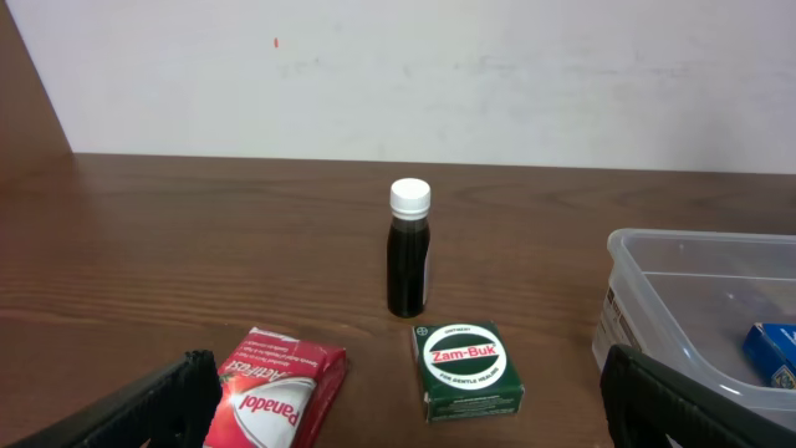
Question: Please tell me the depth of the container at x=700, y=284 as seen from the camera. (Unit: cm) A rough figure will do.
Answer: 29

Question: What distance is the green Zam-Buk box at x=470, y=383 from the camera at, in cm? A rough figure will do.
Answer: 26

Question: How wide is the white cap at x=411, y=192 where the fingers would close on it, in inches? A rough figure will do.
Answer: 1

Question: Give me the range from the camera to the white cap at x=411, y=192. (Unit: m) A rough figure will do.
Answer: 0.29

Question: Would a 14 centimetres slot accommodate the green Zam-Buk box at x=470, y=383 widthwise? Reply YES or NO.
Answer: YES

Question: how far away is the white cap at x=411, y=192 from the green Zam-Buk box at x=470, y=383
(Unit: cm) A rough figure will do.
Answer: 13

